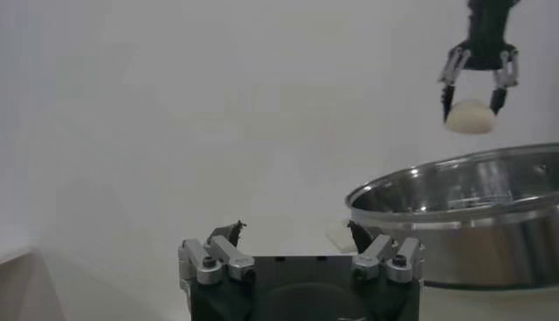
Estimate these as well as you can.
A string stretched from the spot at pixel (196, 130) to the steamer wall at (472, 218) would measure 0.547m.
Judging by eye, the steamer wall at (472, 218) is 0.245m from the camera.
Between the spot at pixel (153, 68) and the spot at pixel (469, 285), the one that lies farther from the camera is the spot at pixel (153, 68).
Judging by eye, the spot at pixel (196, 130) is 0.645m from the camera.
The depth of the spot at pixel (336, 145) is 0.673m.
The z-distance from the camera to the spot at pixel (257, 88) is 0.648m.
The spot at pixel (151, 89) lies at roughly 0.630m from the camera.
Seen from the camera, the spot at pixel (126, 62) lies at a depth of 0.621m.
